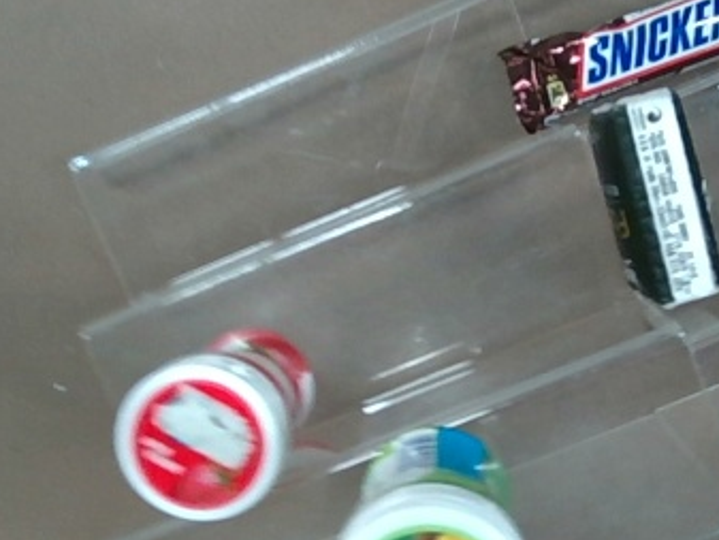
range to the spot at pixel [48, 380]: 18.3 in.
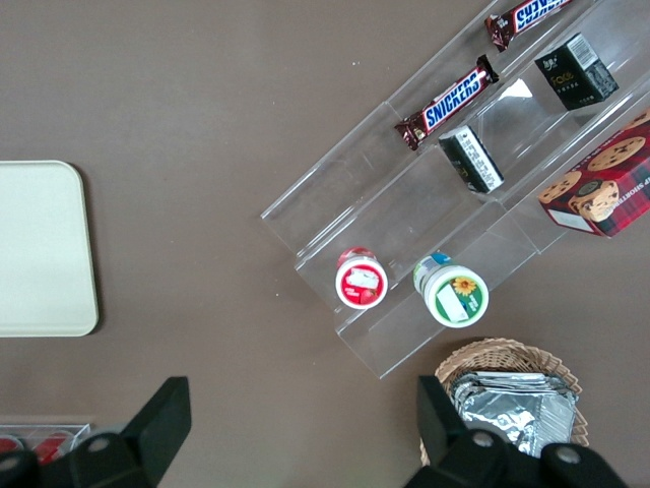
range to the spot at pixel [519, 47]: 20.7 in.
